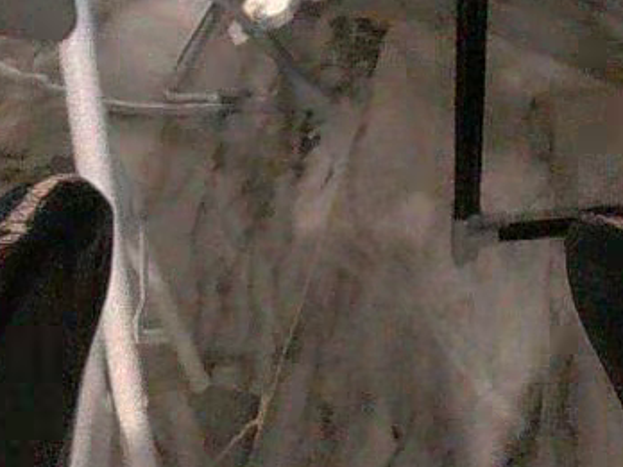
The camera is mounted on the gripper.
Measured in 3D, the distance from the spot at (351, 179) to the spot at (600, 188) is 35.2 centimeters.
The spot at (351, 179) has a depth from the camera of 105.4 centimeters.
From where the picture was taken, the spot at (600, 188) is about 103.8 centimeters away.
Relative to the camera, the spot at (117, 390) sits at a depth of 44.7 centimeters.
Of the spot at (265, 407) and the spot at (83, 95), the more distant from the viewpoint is the spot at (265, 407).
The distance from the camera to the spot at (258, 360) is 88.0 centimeters.
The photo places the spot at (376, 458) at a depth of 80.7 centimeters.
